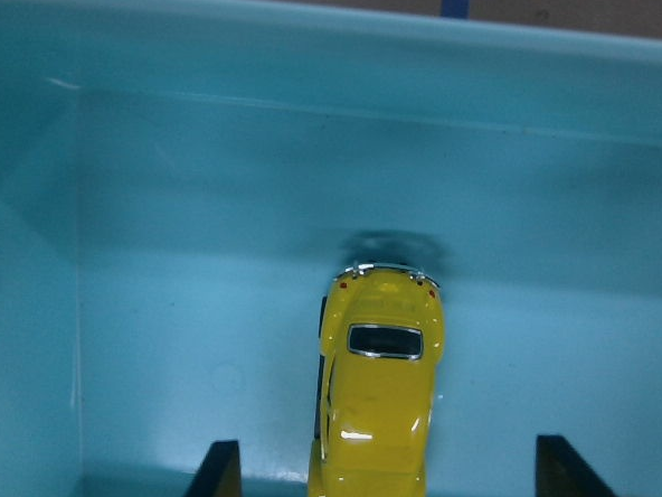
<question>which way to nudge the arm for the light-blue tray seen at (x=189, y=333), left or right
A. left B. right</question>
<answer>A</answer>
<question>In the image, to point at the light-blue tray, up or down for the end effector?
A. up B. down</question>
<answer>A</answer>
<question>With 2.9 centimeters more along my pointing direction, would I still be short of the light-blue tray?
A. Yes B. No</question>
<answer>A</answer>
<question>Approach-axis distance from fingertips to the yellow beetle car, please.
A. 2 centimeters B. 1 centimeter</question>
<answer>A</answer>
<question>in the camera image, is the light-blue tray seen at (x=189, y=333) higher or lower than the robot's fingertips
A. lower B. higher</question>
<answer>B</answer>
